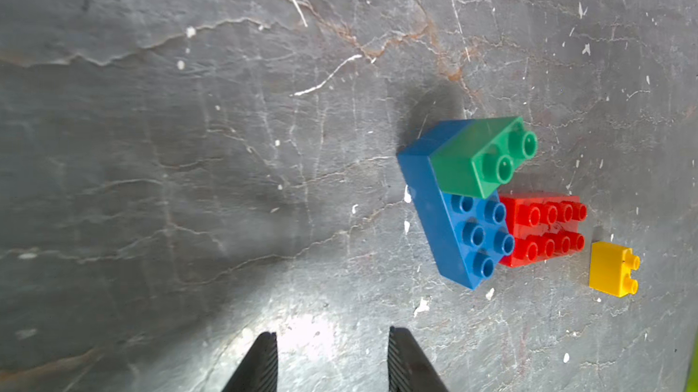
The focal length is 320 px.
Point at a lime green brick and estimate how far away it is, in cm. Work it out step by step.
Location: (474, 163)
Edge pixels: (462, 131), (506, 183)
Size in the image = √((506 − 462)² + (183 − 131)²) = 68 px
Physical size ≈ 2.5 cm
Depth = focal length × physical size / size in the image = 320 × 2.5 / 68 = 11.8 cm
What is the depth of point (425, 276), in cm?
15.4
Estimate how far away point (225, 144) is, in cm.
10.4
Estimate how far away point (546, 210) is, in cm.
16.2
